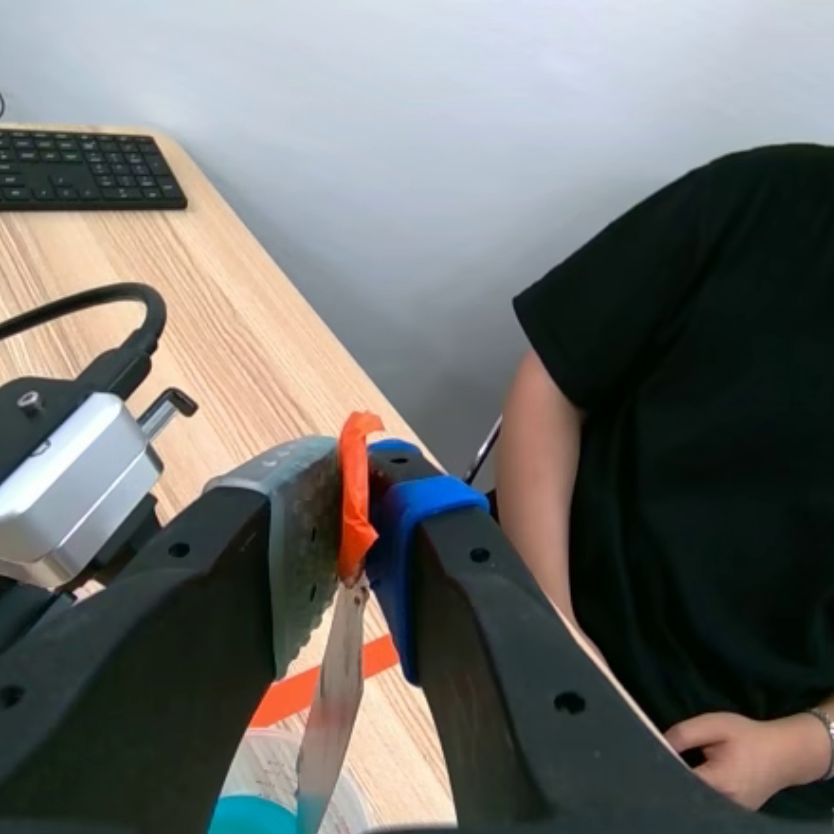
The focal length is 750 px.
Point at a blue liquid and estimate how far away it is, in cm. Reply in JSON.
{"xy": [253, 833], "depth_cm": 33.8}
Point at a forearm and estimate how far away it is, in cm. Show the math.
Pixel: (539, 436)
Edges: (498, 485), (573, 487)
Size in the image = sqrt((573 - 498)^2 + (487 - 485)^2) = 75 px
True size: about 7.5 cm
Depth = focal length * true size / size in the image = 750 * 7.5 / 75 = 75.0 cm
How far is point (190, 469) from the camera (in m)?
0.511
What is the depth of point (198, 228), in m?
0.721
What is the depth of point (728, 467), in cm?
62.3
